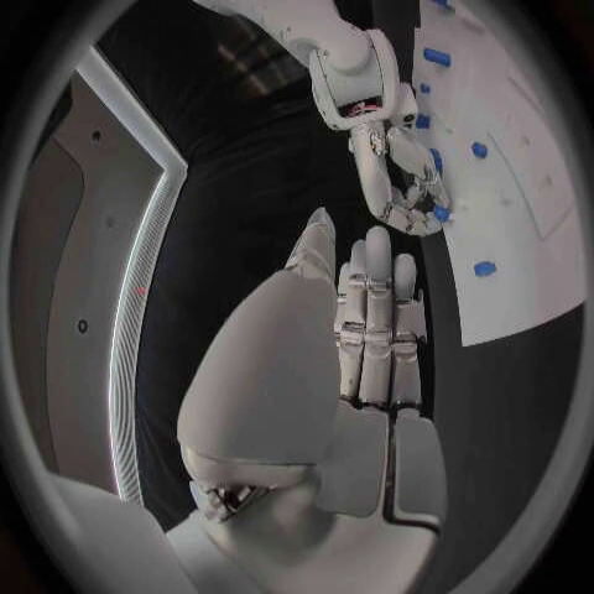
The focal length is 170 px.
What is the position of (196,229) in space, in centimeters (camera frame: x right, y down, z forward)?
(-77.9, -40.1, 106.3)

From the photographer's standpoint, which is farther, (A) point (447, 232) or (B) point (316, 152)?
(B) point (316, 152)

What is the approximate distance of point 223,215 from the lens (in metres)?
0.98

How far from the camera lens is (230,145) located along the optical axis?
120.0 cm

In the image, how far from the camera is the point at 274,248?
0.78 m

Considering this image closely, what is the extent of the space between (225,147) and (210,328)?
1.32 metres

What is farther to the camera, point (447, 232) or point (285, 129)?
point (285, 129)

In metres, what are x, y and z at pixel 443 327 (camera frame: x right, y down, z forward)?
(0.265, 0.045, 0.243)

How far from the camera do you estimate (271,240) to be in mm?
795

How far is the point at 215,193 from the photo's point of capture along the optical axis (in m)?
1.08

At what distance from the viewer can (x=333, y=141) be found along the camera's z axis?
0.82m

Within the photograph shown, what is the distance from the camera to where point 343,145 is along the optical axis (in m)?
0.79

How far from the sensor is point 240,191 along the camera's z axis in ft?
3.20

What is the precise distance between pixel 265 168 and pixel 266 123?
506 mm

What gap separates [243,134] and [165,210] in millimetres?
968

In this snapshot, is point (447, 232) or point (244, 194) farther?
point (244, 194)

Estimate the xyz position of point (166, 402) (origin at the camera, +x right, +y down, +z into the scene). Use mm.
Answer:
(-906, 570, 822)

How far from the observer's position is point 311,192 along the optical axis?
78.4 centimetres

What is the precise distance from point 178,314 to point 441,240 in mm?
1275

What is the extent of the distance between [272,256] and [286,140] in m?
0.73

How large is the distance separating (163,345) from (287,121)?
160.2 centimetres
